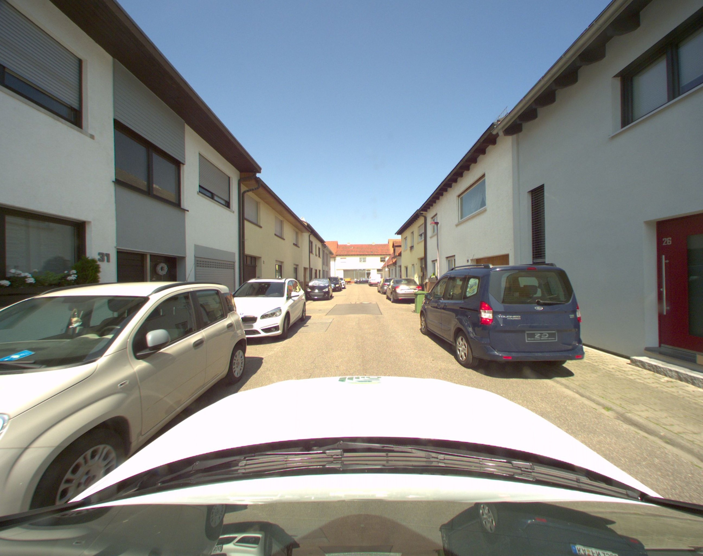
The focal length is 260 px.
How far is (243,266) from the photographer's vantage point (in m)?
11.1

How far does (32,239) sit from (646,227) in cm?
1039

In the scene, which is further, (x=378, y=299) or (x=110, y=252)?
(x=378, y=299)

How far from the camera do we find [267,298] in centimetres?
691

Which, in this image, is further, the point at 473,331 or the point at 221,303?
the point at 473,331

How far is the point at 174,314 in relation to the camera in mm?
3831

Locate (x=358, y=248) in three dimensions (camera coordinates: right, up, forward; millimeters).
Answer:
(576, 6420, 61711)

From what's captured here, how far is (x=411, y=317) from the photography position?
389 inches

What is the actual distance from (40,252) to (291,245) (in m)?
15.2

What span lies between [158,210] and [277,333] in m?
4.11

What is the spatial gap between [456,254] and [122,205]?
1224 centimetres

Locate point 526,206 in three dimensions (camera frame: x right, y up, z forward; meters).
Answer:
(4.85, 1.97, 7.53)

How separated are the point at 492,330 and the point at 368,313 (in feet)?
23.4

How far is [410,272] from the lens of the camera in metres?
24.4

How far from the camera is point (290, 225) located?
19.2m

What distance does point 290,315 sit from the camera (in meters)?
7.22

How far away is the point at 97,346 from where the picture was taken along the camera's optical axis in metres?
2.06

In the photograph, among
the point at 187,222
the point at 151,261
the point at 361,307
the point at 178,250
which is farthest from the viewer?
the point at 361,307

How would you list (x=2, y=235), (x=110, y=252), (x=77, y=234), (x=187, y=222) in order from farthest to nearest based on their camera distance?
(x=187, y=222), (x=110, y=252), (x=77, y=234), (x=2, y=235)

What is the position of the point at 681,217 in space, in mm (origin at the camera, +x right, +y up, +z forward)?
(5047, 907, 4077)

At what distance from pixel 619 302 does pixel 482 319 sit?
3006mm

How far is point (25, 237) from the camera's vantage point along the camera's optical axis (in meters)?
4.27

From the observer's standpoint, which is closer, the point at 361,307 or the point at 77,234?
the point at 77,234
